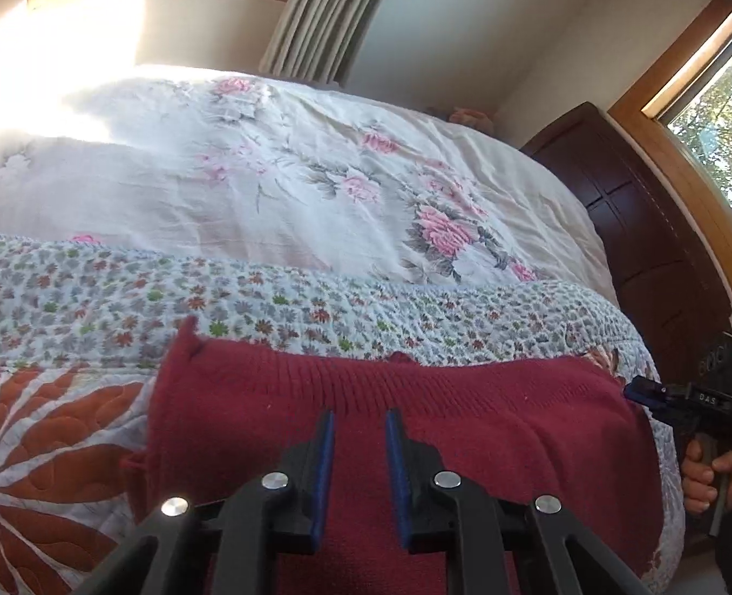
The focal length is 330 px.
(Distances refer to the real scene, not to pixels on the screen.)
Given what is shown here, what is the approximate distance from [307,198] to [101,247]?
0.386 m

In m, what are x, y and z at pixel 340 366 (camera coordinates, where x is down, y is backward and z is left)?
(0.043, -0.202, 0.016)

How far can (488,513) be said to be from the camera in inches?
2.36

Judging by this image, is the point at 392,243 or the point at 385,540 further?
the point at 392,243

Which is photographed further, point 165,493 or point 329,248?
point 329,248

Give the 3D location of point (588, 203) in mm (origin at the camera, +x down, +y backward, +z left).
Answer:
(-391, -1054, -868)

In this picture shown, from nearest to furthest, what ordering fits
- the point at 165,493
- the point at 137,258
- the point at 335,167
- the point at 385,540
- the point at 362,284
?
the point at 165,493 → the point at 385,540 → the point at 137,258 → the point at 362,284 → the point at 335,167

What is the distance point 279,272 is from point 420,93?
65.36 inches

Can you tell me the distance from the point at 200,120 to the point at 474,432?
0.768 meters

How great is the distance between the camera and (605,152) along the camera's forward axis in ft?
3.309

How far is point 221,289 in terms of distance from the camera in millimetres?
238

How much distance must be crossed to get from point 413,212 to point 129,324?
575mm

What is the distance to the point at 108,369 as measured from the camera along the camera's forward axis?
0.151 m

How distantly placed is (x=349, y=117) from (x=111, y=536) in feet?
2.978

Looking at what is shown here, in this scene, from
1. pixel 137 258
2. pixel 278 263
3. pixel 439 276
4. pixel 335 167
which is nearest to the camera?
pixel 137 258

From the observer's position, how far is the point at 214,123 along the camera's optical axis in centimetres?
60.3

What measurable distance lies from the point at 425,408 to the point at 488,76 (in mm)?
1919

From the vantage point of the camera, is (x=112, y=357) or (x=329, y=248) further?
(x=329, y=248)

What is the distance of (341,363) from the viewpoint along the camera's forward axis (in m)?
0.205

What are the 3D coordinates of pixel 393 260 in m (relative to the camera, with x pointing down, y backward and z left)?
(-0.064, -0.566, -0.047)

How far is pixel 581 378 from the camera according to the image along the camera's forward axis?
0.291m

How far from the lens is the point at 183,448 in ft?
0.363

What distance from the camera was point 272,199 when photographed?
1.743 feet
